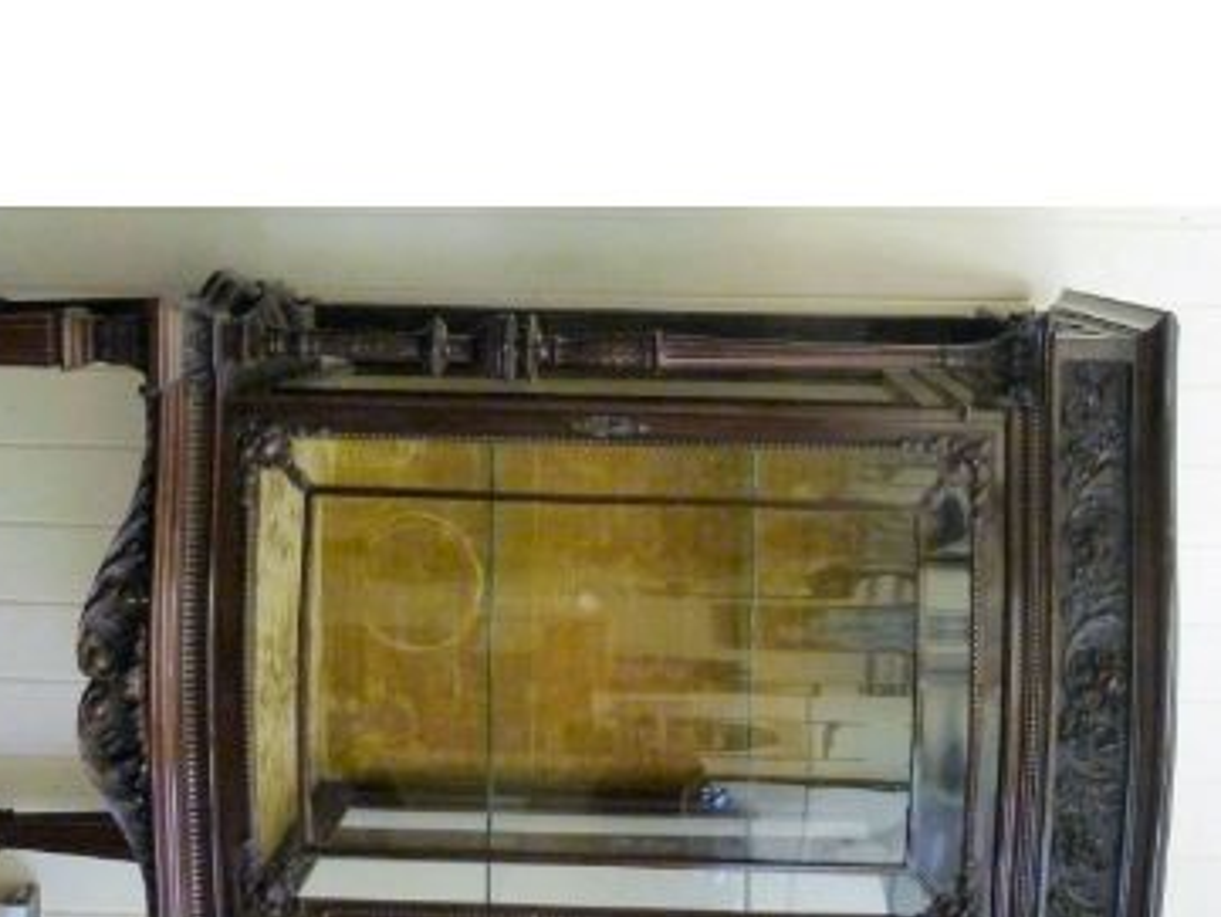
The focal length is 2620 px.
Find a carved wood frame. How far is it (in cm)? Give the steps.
Location: (640, 424)
Endpoints: (221, 702), (999, 607)
Span in the image = sqrt((999 - 221)^2 + (702 - 607)^2) = 784 px
Actual span: about 87.7 cm
Distance from the camera = focal length * actual span / span in the image = 2620 * 87.7 / 784 = 293.1 cm
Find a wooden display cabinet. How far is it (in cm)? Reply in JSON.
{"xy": [600, 651], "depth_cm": 311.6}
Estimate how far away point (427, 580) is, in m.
3.111
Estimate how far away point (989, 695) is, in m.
2.896
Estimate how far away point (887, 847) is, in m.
3.038
